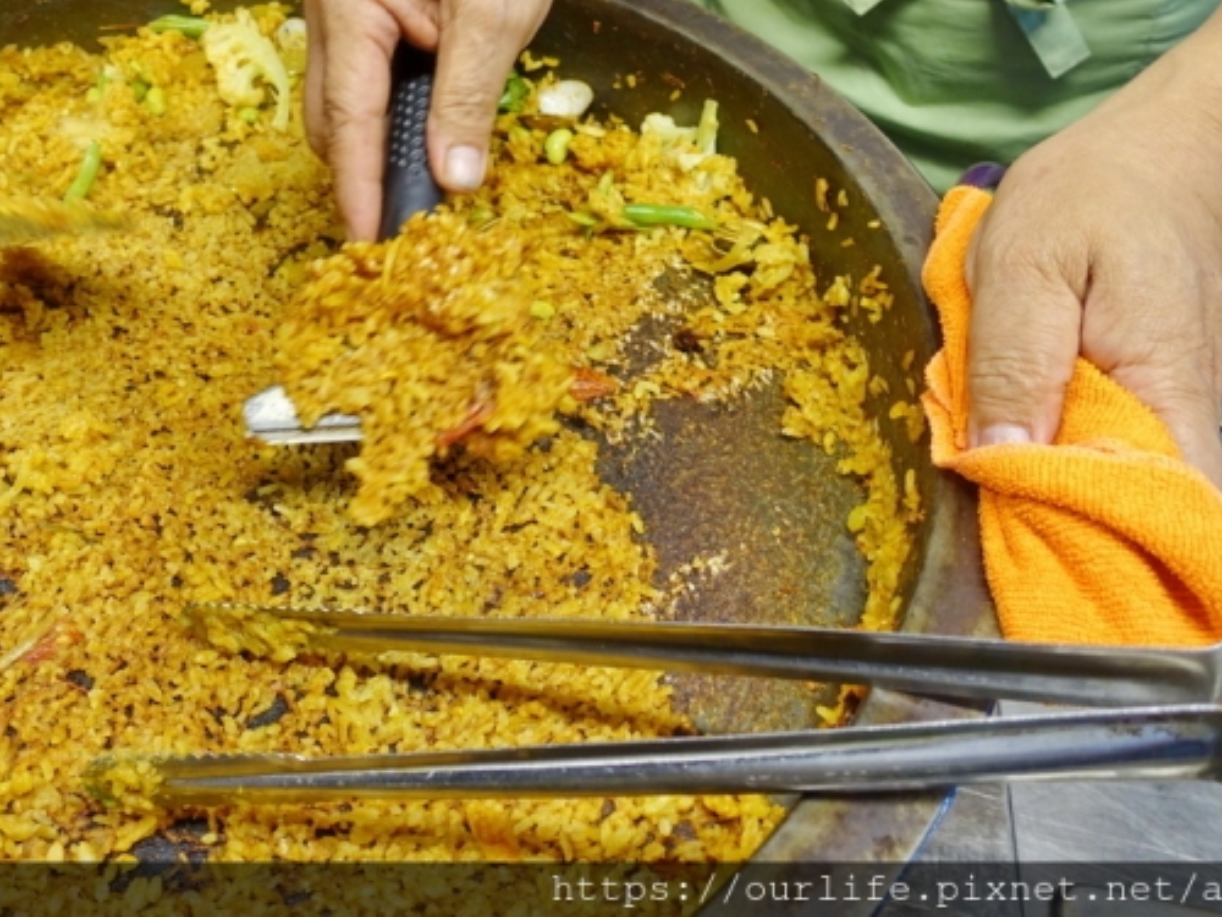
Could you figure out which of the green apron located at (937,6) and the orange towel is farther away?
green apron
The orange towel located at (1086,500) is how far from the green apron located at (937,6) in inches? Just the number.
13.2
is point (287,725) more distant from the lens than the metal tong located at (932,754)
(yes/no)
Yes
